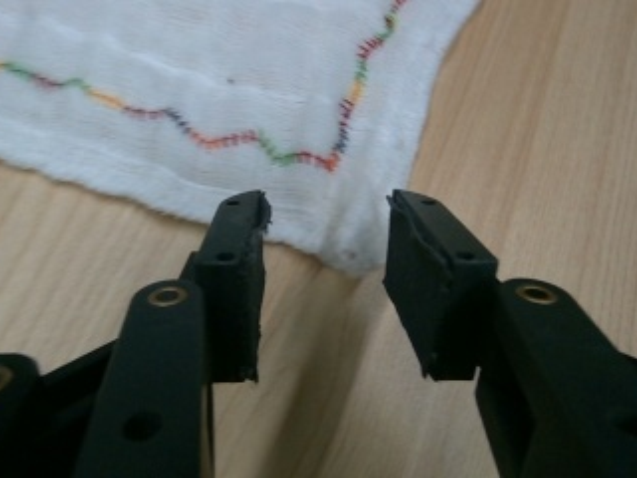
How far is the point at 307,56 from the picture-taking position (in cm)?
16.0

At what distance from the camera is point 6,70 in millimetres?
143

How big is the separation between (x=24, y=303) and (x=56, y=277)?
0.010m

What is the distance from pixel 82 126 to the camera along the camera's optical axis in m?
0.137

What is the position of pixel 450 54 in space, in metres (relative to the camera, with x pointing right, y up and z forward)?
(0.051, 0.071, 0.169)

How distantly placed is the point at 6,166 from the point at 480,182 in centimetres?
15.1

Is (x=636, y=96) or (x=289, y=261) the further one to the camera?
(x=636, y=96)

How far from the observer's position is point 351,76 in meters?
0.159

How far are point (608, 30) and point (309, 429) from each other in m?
0.197

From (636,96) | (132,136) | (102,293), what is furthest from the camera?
(636,96)

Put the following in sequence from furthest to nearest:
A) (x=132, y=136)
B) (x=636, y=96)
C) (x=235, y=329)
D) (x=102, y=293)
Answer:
1. (x=636, y=96)
2. (x=132, y=136)
3. (x=102, y=293)
4. (x=235, y=329)

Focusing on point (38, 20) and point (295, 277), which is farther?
point (38, 20)

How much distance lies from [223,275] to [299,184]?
0.068 metres

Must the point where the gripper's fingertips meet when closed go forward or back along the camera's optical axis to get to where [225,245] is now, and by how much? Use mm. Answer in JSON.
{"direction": "back", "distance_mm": 32}

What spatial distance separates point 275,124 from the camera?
146 mm

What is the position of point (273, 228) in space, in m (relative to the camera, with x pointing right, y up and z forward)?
(-0.014, 0.003, 0.131)

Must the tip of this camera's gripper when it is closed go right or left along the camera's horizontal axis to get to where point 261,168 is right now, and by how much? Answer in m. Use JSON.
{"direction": "left", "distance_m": 0.023}

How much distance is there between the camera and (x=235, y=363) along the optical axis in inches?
3.19

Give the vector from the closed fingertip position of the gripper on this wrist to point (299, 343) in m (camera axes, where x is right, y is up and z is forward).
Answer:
(-0.010, -0.026, 0.006)

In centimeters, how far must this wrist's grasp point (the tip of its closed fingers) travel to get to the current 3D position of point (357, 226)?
2.0

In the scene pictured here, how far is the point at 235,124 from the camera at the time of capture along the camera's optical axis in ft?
0.474

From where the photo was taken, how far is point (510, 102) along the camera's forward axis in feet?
0.532

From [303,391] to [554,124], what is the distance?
0.130m

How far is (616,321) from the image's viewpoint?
132 mm

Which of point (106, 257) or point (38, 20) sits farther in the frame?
point (38, 20)

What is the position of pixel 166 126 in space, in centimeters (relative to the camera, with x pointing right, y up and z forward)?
(-5.1, 3.7, 14.1)

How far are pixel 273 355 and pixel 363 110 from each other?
0.090m
